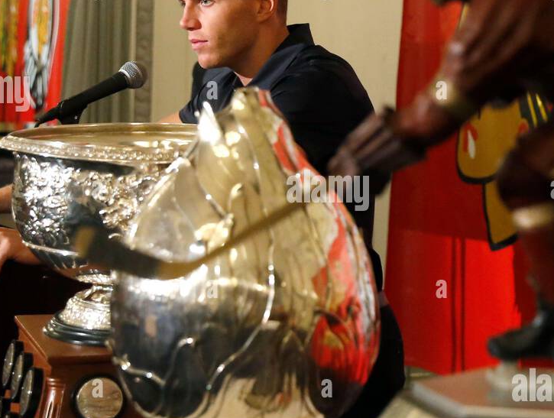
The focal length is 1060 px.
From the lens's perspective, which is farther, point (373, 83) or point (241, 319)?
point (373, 83)

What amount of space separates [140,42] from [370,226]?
349 centimetres

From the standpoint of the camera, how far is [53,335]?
1.32 m

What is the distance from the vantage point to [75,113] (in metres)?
1.54

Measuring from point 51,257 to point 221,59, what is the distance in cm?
65

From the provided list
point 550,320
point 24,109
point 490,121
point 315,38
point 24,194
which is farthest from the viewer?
point 24,109

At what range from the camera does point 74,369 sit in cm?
123

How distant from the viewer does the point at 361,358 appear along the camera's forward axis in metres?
0.75

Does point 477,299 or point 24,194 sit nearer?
point 24,194

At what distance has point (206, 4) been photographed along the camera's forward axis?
1714 mm

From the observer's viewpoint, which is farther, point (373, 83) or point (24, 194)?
point (373, 83)

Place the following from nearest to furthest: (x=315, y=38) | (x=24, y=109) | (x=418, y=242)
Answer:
1. (x=418, y=242)
2. (x=315, y=38)
3. (x=24, y=109)

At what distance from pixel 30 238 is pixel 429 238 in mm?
2373

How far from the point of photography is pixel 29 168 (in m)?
1.23

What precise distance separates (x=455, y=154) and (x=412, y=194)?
1.21 ft

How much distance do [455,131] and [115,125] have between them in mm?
836

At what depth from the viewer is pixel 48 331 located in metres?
1.33

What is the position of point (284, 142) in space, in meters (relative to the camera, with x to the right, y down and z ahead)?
(0.01, -0.05, 0.76)

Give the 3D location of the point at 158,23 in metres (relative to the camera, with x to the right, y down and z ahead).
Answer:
(-0.55, -0.86, 4.96)

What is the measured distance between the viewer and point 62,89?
4.95 m

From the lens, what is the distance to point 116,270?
0.71 metres

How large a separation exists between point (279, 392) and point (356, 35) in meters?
3.29

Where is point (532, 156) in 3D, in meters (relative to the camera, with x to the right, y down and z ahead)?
(0.14, -0.03, 0.57)
